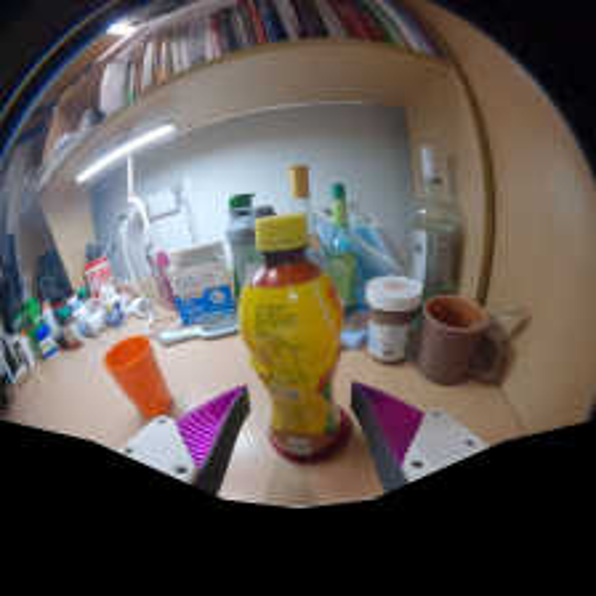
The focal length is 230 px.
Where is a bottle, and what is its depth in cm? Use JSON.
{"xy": [291, 317], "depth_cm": 12.4}
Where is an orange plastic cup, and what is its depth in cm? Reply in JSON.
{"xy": [150, 387], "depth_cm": 22.7}
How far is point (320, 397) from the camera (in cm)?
15.6
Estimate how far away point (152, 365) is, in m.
0.23
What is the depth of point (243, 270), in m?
0.38
